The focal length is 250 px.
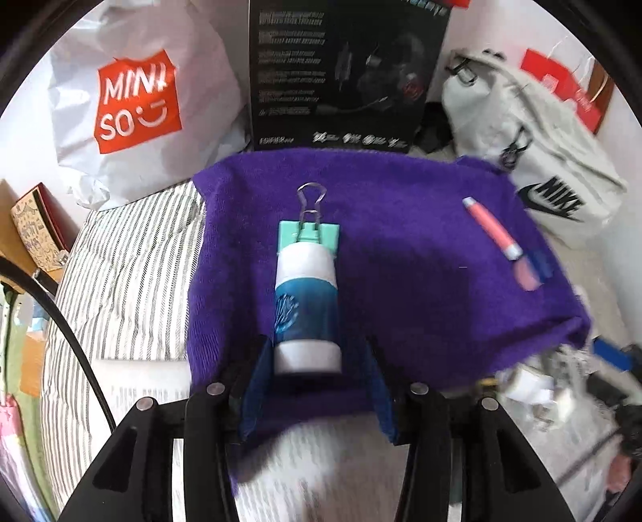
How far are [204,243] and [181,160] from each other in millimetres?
124

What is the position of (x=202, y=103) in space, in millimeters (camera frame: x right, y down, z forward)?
(-102, -156, 160)

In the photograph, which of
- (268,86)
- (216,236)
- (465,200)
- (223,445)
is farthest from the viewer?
(465,200)

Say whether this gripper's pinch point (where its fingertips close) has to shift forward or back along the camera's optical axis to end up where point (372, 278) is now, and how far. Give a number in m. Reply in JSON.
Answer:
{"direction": "forward", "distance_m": 0.045}

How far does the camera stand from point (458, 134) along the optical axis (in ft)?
0.89

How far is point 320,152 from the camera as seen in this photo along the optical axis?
8.17 inches

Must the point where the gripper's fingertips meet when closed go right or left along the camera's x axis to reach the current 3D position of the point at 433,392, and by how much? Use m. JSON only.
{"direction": "right", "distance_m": 0.040}

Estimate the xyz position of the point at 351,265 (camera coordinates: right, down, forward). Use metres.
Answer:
(0.026, -0.010, 0.181)

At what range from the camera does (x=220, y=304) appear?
129mm

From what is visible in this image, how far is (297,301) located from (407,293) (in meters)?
0.09

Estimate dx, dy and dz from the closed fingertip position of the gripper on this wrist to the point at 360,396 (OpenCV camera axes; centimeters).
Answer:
(2.1, 2.2, -2.3)

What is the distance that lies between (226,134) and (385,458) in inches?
12.80

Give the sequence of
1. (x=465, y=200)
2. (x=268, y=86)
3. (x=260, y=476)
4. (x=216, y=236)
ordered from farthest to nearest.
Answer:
(x=465, y=200)
(x=268, y=86)
(x=216, y=236)
(x=260, y=476)

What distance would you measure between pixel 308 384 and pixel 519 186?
1.128 feet

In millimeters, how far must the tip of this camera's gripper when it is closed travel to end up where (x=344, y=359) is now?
26

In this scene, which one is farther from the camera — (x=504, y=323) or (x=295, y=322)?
(x=504, y=323)

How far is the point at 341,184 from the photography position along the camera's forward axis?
0.724 feet

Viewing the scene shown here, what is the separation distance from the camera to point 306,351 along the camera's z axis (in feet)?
0.35

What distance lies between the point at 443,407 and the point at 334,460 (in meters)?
0.09

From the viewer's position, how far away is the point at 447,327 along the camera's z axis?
0.523 ft

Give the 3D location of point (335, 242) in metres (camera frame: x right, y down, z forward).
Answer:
(0.013, -0.026, 0.175)

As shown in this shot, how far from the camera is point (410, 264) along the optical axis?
0.609ft

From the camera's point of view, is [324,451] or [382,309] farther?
[382,309]

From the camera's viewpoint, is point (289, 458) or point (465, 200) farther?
point (465, 200)

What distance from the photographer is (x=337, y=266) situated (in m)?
0.18

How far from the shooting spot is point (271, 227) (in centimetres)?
19.3

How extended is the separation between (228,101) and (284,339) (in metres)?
0.24
